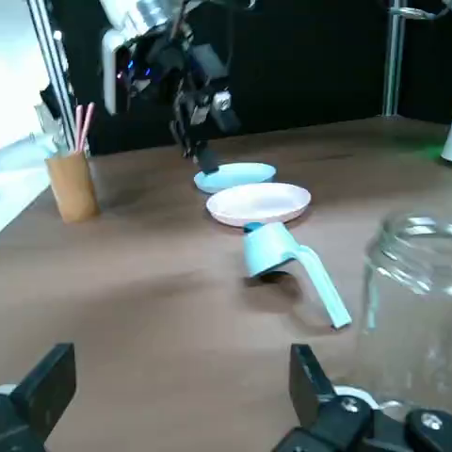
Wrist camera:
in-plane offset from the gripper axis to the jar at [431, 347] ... 14.0 centimeters right; 2.4 centimeters down.
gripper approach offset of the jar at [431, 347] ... 5.5 centimeters.
